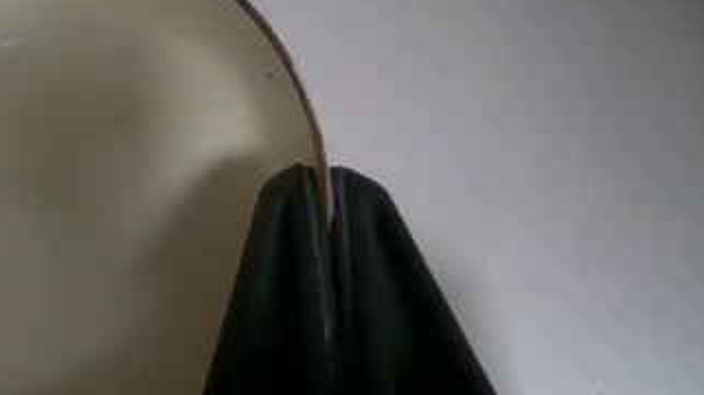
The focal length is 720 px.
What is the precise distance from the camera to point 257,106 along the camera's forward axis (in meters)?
0.15

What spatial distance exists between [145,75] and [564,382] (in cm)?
11.1

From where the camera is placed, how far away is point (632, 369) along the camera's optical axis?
5.97 inches

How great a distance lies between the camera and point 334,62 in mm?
178

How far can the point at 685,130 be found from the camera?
6.58 inches

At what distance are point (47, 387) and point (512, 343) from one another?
4.01 inches

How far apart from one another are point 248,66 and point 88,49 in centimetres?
4.2

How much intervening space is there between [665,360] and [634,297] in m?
0.01

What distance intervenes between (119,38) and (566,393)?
123 millimetres

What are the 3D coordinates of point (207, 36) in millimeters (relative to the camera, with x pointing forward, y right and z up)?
(152, -31, 35)

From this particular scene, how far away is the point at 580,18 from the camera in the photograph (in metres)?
0.18

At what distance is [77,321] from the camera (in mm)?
158

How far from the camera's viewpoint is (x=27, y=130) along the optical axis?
164 millimetres

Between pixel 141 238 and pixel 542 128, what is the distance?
3.73 inches

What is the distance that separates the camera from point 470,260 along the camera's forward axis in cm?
16.1

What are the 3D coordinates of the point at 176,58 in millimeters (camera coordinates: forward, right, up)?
(156, -39, 31)

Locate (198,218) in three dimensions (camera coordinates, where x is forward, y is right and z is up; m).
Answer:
(0.156, -0.034, -0.005)

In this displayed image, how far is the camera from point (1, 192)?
163 millimetres
